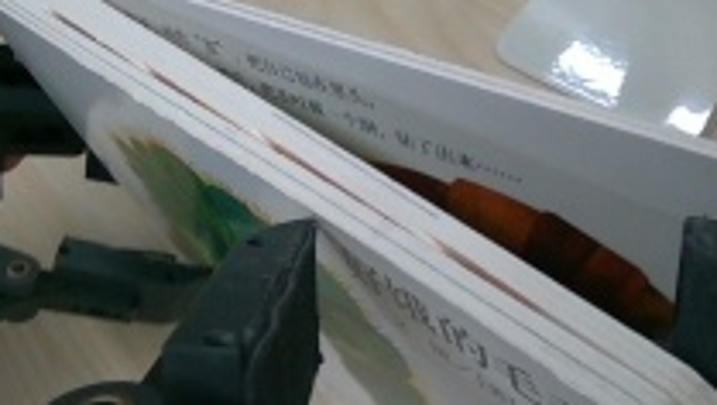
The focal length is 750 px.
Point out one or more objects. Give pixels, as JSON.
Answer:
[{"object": "book", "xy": [392, 310]}]

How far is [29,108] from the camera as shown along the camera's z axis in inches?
8.95

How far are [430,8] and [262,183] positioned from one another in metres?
0.190

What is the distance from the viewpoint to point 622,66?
0.241m

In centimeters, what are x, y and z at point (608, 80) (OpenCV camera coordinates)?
(8.3, -4.0, 24.1)

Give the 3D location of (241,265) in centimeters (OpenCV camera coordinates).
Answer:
(-1.3, 0.7, 8.8)

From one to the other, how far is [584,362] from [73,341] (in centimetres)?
25.0

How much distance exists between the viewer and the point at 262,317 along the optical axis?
0.076 meters

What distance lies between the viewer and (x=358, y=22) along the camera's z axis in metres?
0.301

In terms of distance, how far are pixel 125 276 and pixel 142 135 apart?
0.050m

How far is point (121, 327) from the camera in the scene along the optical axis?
282 mm

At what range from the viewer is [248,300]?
3.13 inches

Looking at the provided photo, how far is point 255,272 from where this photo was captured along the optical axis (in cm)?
8.6

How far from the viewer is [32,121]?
0.229 m

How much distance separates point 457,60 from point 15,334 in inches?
7.91
